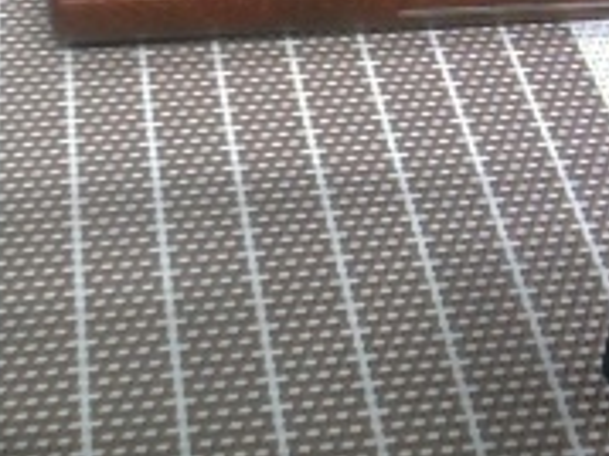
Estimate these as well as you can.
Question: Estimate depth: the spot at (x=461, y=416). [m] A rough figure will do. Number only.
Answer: 0.10

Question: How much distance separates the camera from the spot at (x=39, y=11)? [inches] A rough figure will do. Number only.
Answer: 5

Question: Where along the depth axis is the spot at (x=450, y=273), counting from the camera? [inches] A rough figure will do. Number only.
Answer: 4

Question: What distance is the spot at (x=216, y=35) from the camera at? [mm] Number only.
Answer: 125

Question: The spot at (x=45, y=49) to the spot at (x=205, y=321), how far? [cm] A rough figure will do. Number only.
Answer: 6

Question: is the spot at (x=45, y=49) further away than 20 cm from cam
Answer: no

